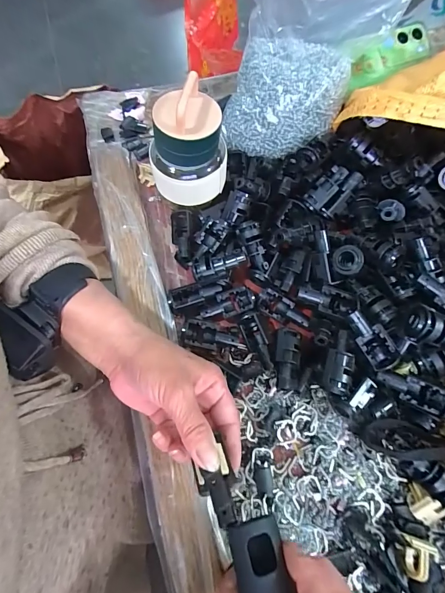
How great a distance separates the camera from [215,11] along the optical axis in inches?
22.02

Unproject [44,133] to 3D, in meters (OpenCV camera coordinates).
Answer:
(-0.394, -0.362, 0.671)

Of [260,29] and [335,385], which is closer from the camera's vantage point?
[335,385]

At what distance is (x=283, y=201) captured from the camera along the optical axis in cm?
33.8

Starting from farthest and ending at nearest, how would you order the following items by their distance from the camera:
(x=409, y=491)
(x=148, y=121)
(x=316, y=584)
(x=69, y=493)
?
1. (x=148, y=121)
2. (x=409, y=491)
3. (x=69, y=493)
4. (x=316, y=584)

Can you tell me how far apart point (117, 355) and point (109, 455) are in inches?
4.08

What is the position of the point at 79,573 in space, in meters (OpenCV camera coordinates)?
(-0.103, 0.196, 0.254)

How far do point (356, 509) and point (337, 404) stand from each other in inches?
3.16

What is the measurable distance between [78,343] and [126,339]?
0.047 meters

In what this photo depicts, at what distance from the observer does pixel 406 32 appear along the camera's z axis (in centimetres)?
36.6

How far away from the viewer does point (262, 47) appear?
1.031 ft

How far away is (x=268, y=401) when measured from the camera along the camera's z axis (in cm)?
30.6

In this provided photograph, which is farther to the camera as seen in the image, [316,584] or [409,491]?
[409,491]

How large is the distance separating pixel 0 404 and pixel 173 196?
22.7 cm

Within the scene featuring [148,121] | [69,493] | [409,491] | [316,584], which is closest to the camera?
[316,584]

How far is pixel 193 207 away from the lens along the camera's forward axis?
13.47 inches

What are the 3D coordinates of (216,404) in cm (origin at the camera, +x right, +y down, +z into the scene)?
(-0.5, 7.9, 25.5)

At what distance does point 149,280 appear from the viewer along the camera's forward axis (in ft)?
1.071

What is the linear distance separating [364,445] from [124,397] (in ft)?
0.668

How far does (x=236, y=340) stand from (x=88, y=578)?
0.205 meters

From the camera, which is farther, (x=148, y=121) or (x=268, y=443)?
(x=148, y=121)

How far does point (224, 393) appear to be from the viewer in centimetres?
25.6

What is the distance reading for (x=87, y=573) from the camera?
0.259m
